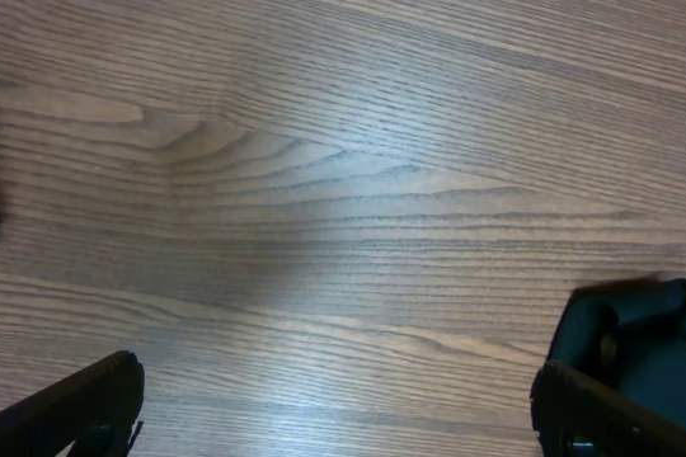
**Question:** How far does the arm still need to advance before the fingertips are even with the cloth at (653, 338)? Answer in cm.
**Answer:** about 16.4 cm

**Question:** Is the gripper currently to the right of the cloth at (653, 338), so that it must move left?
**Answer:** nope

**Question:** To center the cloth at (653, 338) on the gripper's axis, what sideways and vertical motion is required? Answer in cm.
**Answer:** 22.9 cm right, then 13.1 cm down

